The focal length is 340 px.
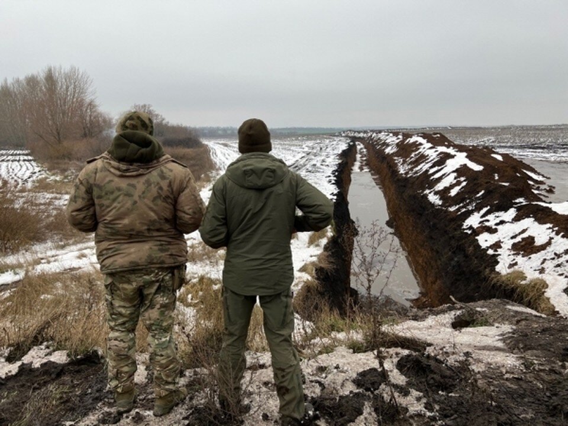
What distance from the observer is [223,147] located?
62.6 meters

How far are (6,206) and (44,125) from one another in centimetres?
3110

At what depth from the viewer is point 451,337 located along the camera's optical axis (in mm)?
3512

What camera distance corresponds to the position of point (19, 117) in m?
49.1

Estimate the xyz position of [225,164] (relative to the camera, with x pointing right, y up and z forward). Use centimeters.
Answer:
(-553, 453, 3183)

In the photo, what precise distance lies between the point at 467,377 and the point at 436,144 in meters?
21.0

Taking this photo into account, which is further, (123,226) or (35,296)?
(35,296)

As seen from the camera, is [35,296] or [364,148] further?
[364,148]

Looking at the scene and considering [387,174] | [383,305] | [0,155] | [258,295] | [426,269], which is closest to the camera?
[258,295]

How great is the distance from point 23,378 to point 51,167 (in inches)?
1198

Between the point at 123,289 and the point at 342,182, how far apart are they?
669 inches

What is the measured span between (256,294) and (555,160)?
30602 mm

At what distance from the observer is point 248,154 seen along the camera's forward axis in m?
2.16

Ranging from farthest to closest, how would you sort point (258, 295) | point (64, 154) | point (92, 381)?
point (64, 154) → point (92, 381) → point (258, 295)

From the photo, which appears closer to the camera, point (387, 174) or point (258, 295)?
point (258, 295)

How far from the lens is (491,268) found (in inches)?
273

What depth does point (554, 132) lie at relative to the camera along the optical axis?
64.1 metres

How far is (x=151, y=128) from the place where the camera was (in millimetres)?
2363

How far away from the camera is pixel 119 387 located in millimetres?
2344

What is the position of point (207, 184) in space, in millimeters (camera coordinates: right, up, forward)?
(-4655, 1707, 20594)

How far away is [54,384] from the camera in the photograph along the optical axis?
106 inches

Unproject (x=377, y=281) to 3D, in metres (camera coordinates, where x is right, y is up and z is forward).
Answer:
(2.53, -1.86, 9.15)

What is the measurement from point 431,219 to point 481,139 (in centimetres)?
4889
